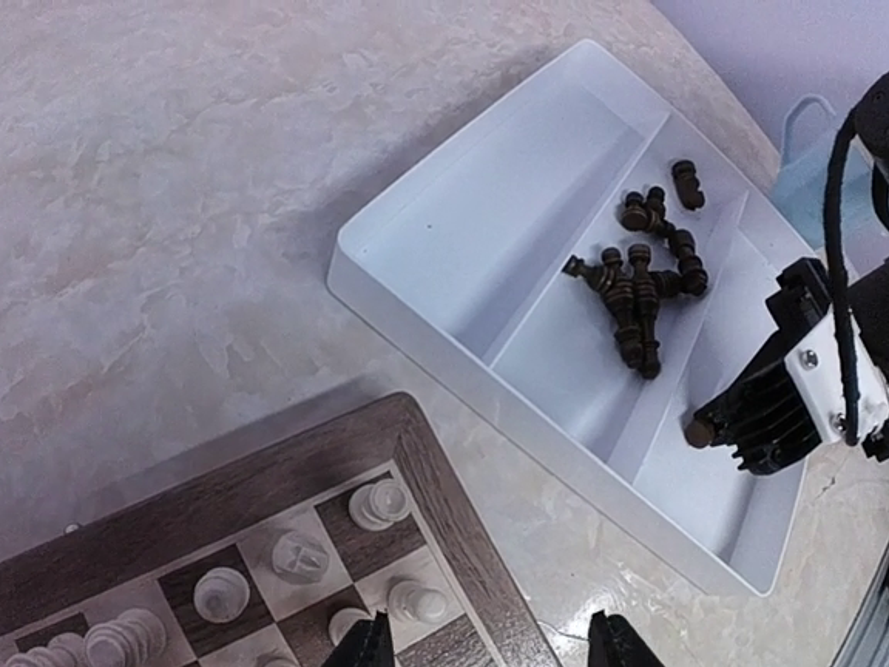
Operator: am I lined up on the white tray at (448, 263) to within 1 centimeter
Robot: no
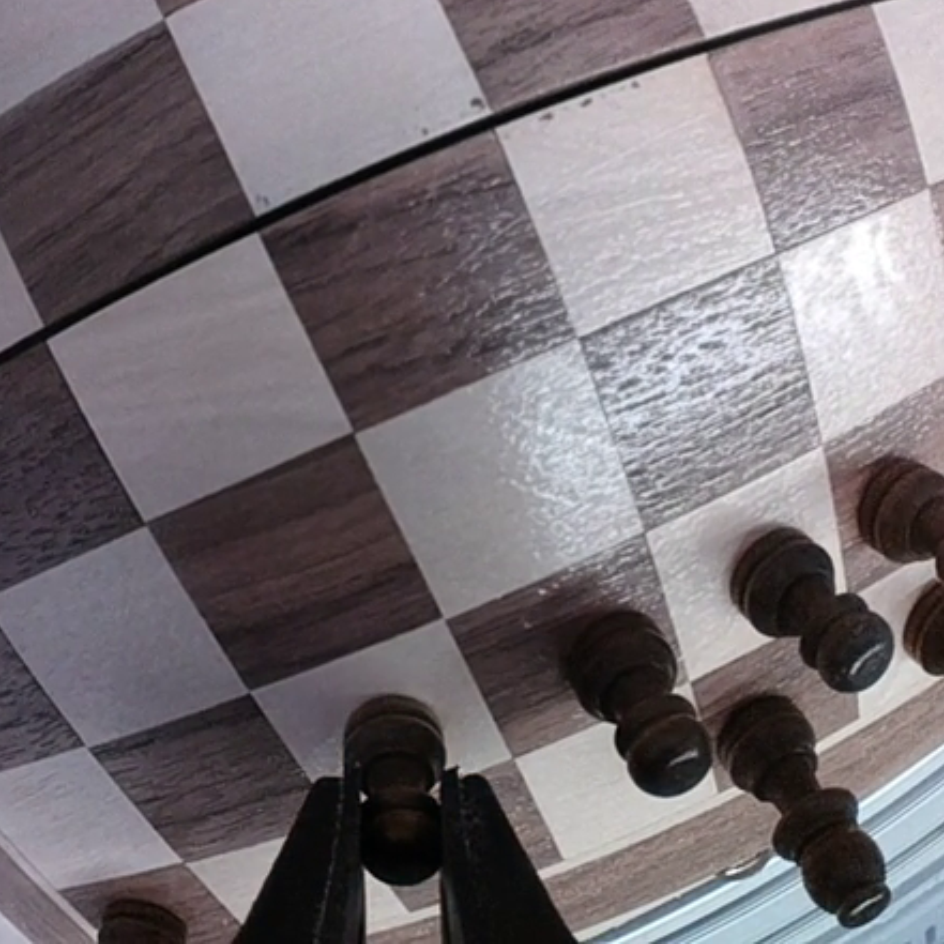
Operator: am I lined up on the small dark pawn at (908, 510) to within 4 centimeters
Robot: no
